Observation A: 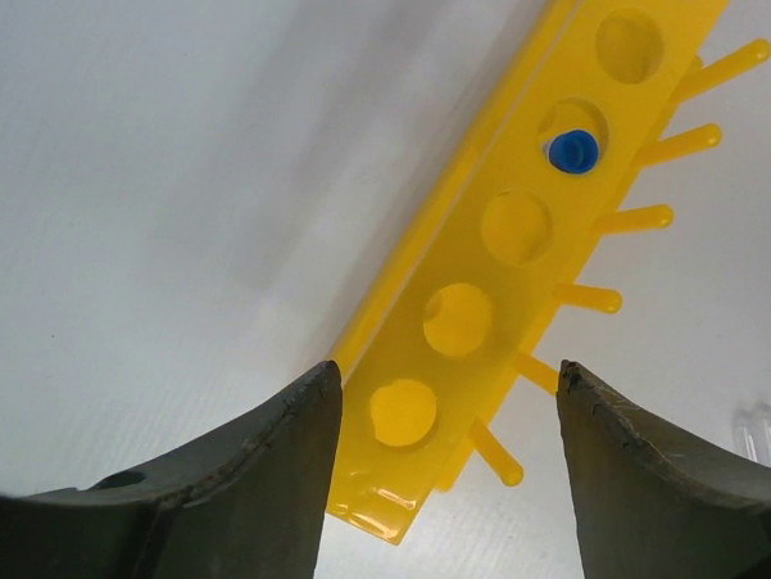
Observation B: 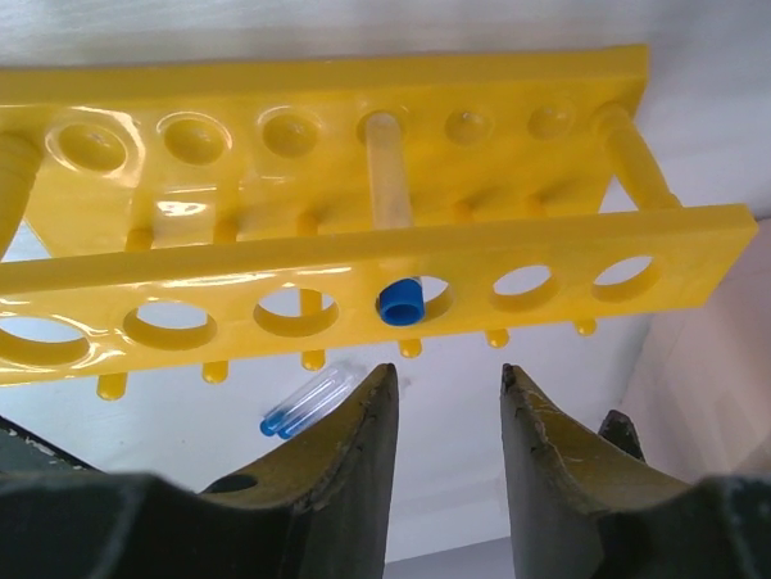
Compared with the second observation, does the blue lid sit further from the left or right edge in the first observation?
Left
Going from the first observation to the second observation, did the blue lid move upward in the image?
No
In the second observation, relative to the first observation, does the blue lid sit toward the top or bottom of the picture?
Bottom
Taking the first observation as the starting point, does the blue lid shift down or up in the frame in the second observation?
Down
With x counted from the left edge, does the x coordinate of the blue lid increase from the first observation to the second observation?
No
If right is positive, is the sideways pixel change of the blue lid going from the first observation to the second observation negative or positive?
Negative
